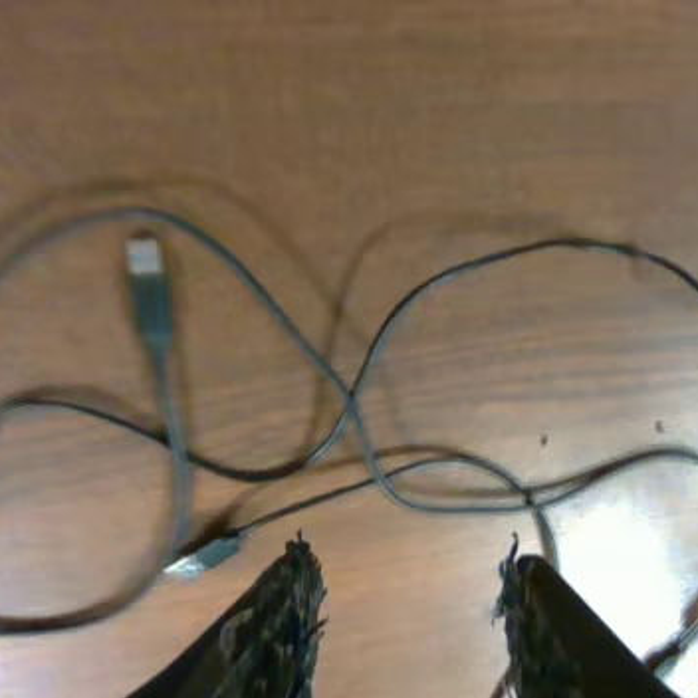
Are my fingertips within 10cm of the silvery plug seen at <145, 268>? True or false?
False
